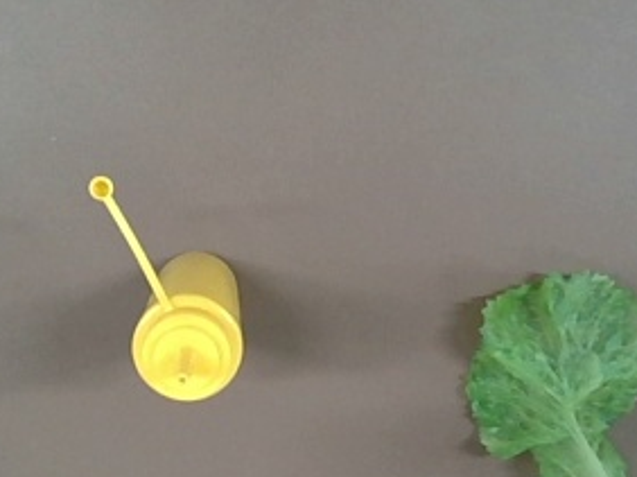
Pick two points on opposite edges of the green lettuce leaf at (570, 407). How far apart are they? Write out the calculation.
Real size ≈ 9.8 cm
Endpoints: (470, 404), (628, 409)
Size in the image = √((628 - 470)² + (409 - 404)²) = 158 px
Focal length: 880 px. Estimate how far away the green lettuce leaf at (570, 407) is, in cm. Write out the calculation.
Depth = focal length · real size / size in the image = 880 · 9.8 / 158 = 54.6 cm
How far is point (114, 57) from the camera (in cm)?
48.6
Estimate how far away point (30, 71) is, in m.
0.486
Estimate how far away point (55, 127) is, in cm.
49.3
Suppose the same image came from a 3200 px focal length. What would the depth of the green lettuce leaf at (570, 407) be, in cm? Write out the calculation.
Depth = focal length · real size / size in the image = 3200 · 9.8 / 158 = 198.5 cm
